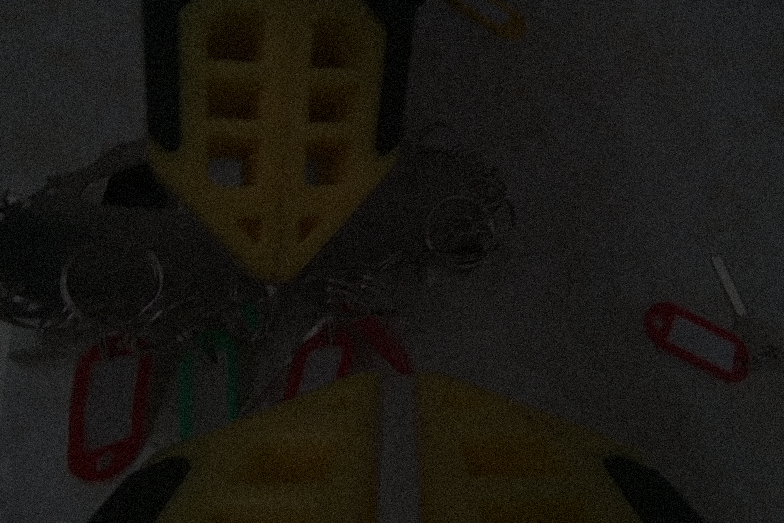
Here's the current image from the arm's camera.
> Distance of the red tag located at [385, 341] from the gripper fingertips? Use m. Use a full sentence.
Measured at the fingertips, my distance to the red tag located at [385, 341] is 0.120 metres.
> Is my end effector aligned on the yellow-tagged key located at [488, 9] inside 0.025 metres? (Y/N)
N
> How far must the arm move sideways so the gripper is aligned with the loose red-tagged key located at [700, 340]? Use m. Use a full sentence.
Relative to the jaws, the side-to-side position of the loose red-tagged key located at [700, 340] is 0.132 metres right.
